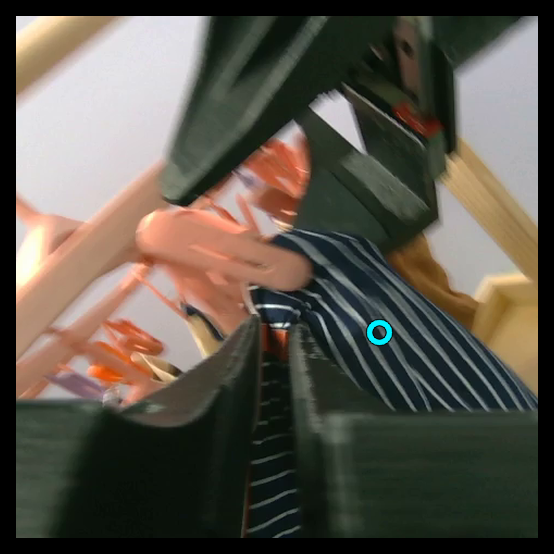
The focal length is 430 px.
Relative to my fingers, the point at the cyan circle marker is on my right.
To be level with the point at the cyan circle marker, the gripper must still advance 7 mm.
